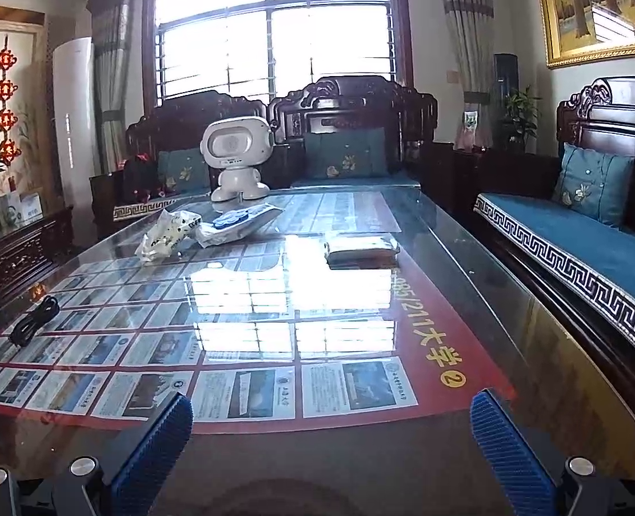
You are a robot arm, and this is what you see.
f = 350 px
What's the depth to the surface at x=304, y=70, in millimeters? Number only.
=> 2274
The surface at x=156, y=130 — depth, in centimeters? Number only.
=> 225.6
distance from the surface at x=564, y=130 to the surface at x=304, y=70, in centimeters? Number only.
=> 174.6
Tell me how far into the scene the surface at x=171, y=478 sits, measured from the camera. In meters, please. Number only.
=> 0.202
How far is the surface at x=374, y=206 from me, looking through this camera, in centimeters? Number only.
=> 97.6
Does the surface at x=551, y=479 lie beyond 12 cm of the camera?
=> no
